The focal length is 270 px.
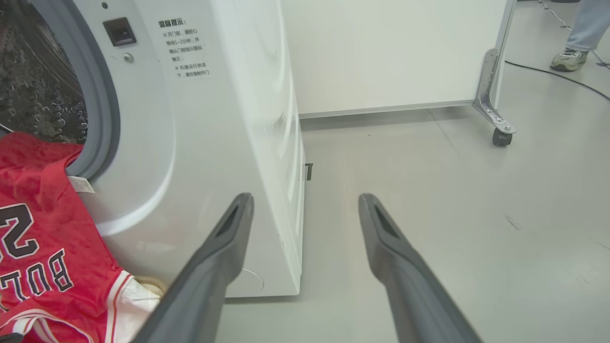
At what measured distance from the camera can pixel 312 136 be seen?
3.080 ft

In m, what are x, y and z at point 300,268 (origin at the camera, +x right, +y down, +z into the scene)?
(-0.010, 0.172, 0.468)

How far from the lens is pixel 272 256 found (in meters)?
0.37

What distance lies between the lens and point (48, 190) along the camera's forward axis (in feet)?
0.99

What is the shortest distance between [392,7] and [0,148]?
81.9 centimetres

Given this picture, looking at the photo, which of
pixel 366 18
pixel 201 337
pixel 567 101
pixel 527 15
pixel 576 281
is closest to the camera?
pixel 201 337

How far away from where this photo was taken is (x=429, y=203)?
62.0 centimetres

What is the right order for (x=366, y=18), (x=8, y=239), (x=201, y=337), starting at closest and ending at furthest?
(x=201, y=337) → (x=8, y=239) → (x=366, y=18)

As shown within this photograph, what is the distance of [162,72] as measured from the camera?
8.77 inches

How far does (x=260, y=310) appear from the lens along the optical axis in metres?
0.45

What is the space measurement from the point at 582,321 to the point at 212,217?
1.796ft

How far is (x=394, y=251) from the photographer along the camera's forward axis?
0.08 m

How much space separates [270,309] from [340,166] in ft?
1.46

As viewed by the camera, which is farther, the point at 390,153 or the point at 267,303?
the point at 390,153

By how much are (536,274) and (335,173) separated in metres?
0.47

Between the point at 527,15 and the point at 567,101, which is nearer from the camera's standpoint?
the point at 567,101

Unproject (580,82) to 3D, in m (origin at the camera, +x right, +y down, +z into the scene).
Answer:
(1.023, -0.331, 1.035)

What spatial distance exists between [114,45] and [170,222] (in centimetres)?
19.7

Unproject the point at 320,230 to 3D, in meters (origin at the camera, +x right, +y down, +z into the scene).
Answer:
(0.031, 0.131, 0.587)

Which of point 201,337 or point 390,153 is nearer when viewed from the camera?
point 201,337

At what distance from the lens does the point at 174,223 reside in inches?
12.90

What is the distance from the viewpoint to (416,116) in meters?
0.95

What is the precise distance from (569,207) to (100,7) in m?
0.81
